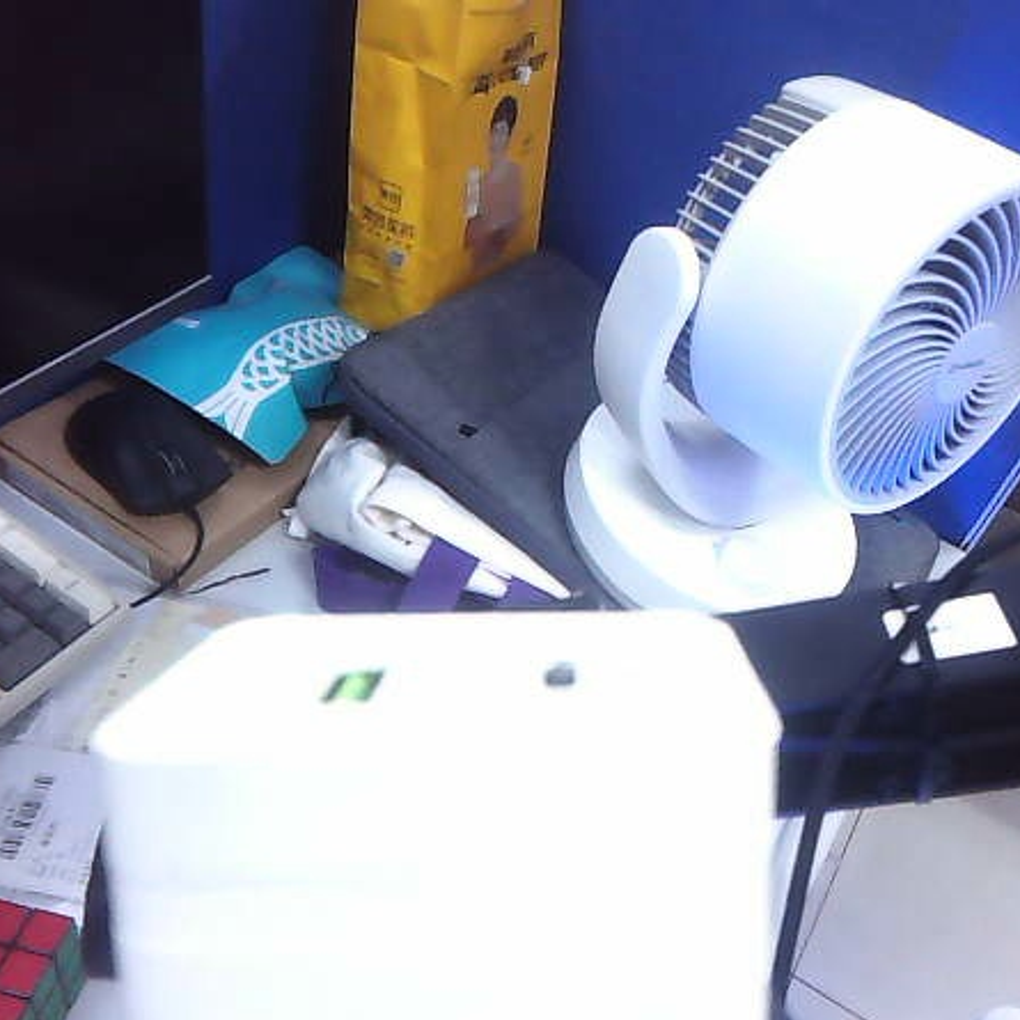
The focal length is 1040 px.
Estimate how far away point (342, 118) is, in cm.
86.3
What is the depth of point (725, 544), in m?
0.666
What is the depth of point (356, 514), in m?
0.668
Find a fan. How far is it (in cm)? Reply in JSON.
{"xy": [849, 308], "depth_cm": 47.7}
